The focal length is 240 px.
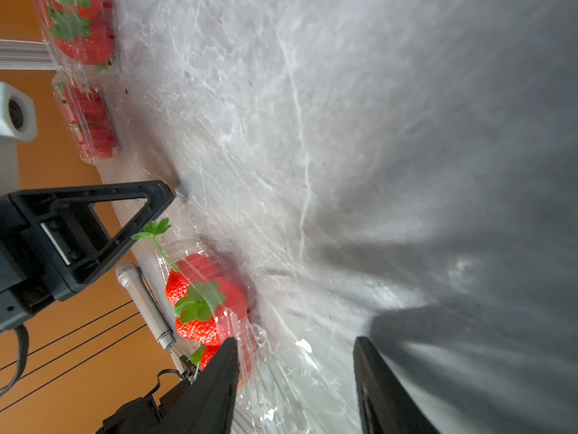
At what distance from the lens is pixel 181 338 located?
48.7cm

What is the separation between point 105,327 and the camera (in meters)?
0.644

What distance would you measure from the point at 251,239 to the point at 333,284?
5.9 cm

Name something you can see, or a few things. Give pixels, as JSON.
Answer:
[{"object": "open box", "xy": [185, 250]}]

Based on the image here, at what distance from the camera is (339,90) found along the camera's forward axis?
0.073 m

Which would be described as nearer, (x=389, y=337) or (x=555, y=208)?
(x=555, y=208)

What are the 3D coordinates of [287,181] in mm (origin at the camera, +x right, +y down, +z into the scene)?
(-1, -15, 105)

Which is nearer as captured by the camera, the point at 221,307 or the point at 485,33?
the point at 485,33

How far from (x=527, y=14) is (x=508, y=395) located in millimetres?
85

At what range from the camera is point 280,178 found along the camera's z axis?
0.107m

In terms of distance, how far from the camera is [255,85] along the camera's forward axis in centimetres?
10.0

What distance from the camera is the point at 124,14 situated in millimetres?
179

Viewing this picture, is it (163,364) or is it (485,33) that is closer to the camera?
(485,33)

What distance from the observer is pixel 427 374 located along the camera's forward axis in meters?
0.083

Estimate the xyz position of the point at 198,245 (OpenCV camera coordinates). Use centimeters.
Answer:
(-8.0, 2.3, 21.9)

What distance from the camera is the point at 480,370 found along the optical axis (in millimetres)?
69

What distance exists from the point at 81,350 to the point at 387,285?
0.804m

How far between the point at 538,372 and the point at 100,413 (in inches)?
33.63
